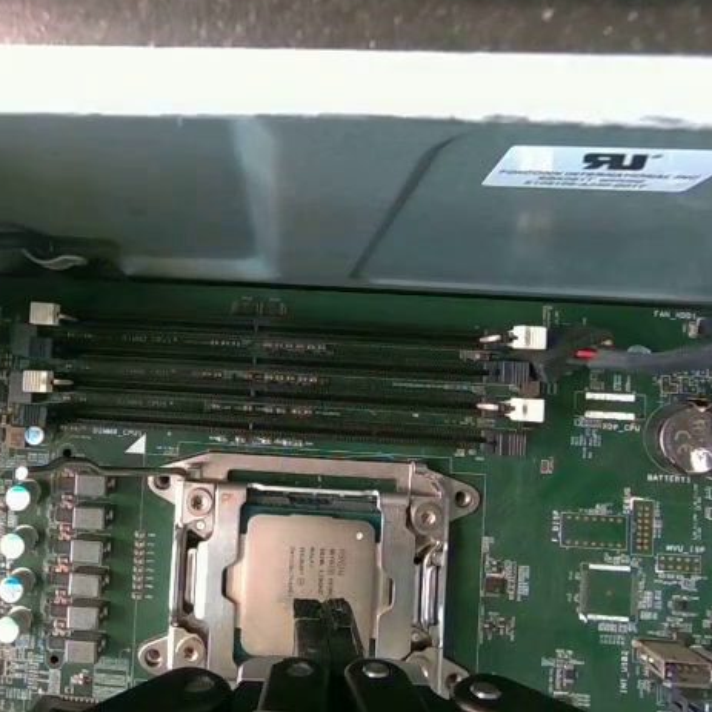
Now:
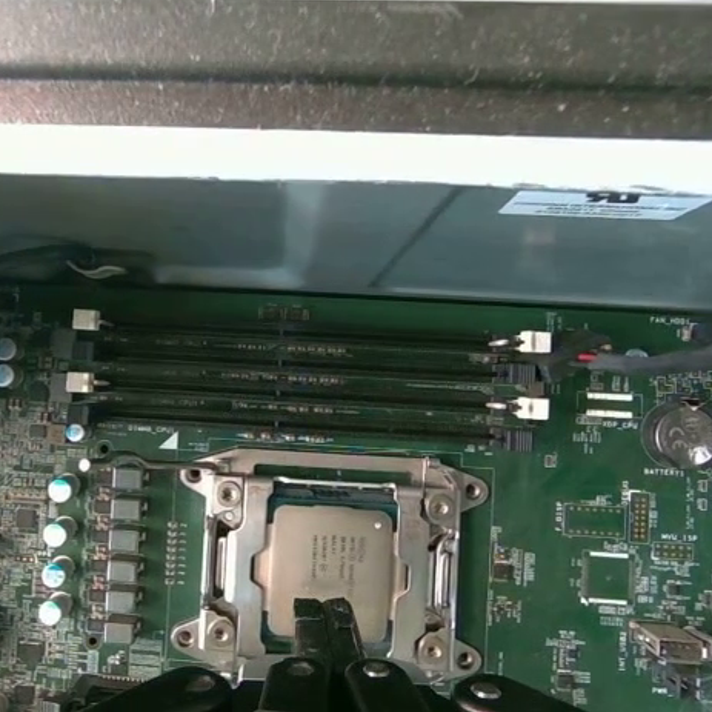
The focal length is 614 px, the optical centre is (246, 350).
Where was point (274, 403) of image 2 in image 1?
[249, 404]
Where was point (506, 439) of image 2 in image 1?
[498, 442]
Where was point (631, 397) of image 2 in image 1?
[633, 397]
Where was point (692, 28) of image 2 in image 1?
out of view
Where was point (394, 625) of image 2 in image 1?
[377, 643]
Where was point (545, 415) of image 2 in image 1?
[540, 417]
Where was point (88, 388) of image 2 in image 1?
[47, 387]
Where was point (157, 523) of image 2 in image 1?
[123, 533]
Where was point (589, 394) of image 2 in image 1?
[588, 394]
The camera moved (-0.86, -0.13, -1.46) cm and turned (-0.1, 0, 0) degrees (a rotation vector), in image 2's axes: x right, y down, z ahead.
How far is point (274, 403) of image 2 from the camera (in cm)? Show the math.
In image 1: (249, 404)
Lens distortion: small
Without the rotation = (249, 404) rotated by (0.1, 0, 0) degrees = (249, 403)
Disparity in x = 249 - 274 = -25 px
Pixels from centre = 249 - 246 = 3 px
Depth = (focal length × move right - pixels from centre × move ahead) / disparity = (614 × (-0.86) - 3 × (-1.46)) / (-25) = (-528.04 - (-4.38)) / (-25) = -523.66 / (-25) = 20.9 cm
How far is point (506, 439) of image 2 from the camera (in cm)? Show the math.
In image 1: (498, 442)
Lens distortion: small
Without the rotation = (498, 442) rotated by (0.1, 0, 0) degrees = (498, 441)
Disparity in x = 498 - 506 = -8 px, too small to triangulate
Estimated depth ≈ 18.6 cm
